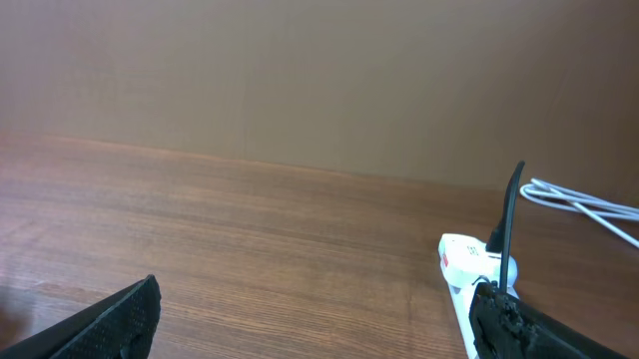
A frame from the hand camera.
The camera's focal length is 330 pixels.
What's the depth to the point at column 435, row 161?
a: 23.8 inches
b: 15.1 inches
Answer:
a
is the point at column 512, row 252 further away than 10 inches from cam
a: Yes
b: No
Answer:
a
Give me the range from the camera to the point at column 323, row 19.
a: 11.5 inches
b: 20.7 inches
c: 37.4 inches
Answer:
b
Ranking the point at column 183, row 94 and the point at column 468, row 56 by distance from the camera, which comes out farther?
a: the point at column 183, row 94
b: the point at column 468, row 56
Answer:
a
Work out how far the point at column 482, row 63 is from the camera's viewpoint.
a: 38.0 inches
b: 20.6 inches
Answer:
b
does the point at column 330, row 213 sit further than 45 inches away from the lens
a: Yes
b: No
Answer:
b
